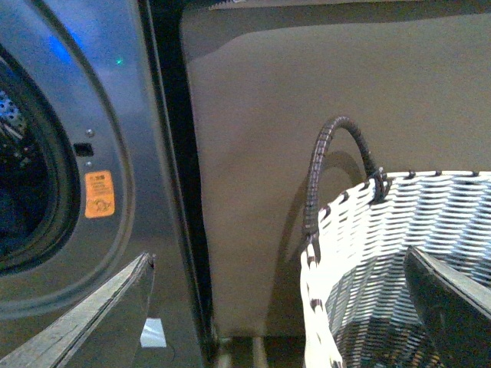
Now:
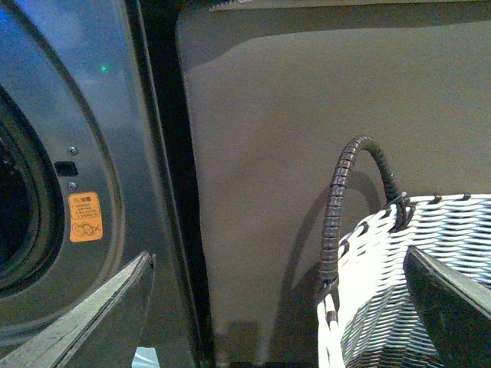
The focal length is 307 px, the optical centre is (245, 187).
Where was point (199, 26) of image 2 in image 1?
[202, 25]
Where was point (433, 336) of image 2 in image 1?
on the gripper
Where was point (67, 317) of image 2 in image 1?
on the gripper
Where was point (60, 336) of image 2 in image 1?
on the gripper
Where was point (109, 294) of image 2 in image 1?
on the gripper
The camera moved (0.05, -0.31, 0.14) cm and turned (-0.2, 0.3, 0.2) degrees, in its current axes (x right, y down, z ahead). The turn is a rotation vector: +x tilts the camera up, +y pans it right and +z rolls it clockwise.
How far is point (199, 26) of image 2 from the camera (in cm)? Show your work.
In image 1: (202, 25)
Lens distortion: small
Corrected for the turn = (202, 25) rotated by (0.2, -0.3, -0.2) degrees = (200, 24)
Disparity in y = 24 - 26 = -2 px, too small to triangulate
Depth by eye ≈ 24.6 cm
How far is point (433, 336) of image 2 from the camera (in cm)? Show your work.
In image 1: it moves with the camera, so can't triangulate
Depth by eye ≈ 8.3 cm
